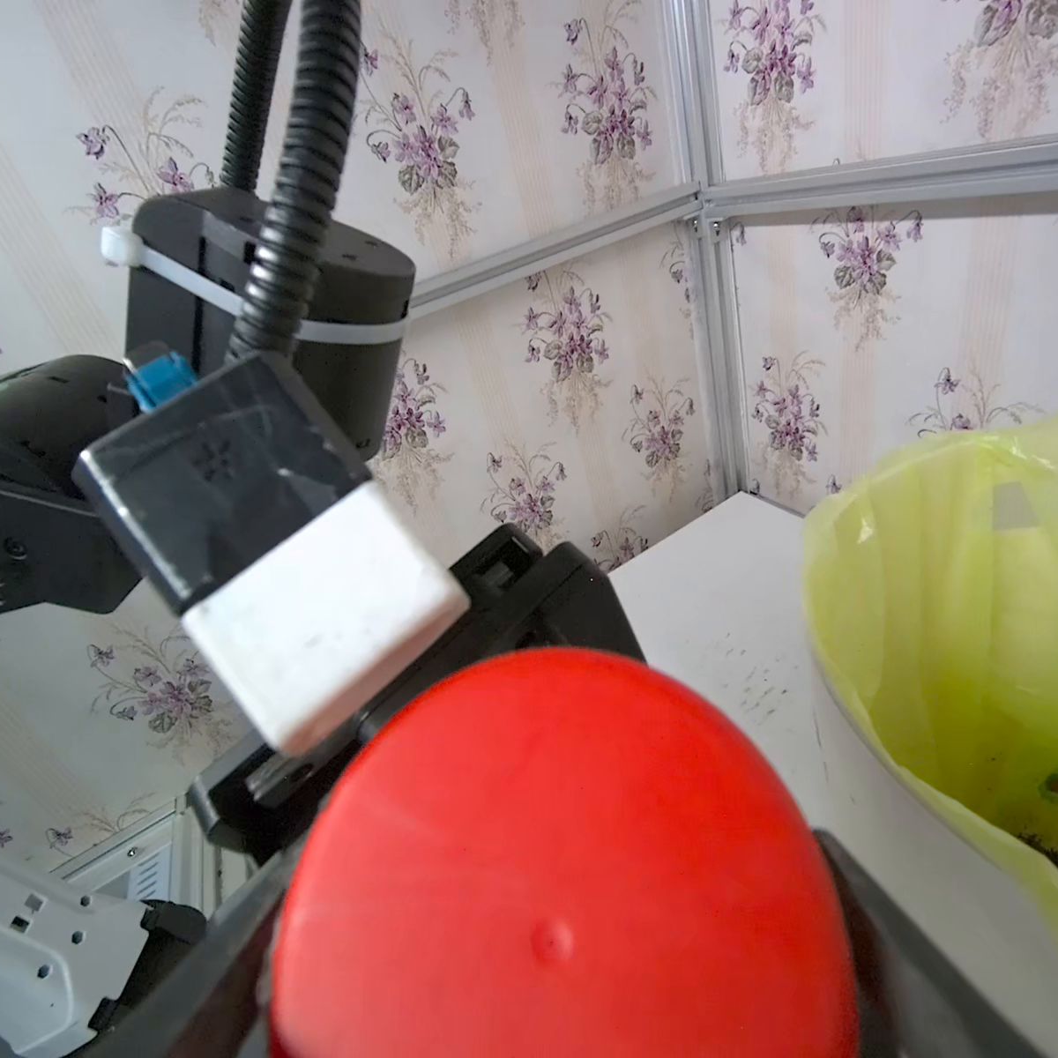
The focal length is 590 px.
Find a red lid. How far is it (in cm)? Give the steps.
Position in the image: (566, 887)
Edges: (303, 853), (819, 853)
Span in the image = 819 - 303 = 516 px
True span ~ 5.9 cm
Distance = focal length * true span / span in the image = 590 * 5.9 / 516 = 6.7 cm
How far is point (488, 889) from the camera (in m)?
0.063
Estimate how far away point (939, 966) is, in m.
0.068
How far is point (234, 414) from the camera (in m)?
0.089
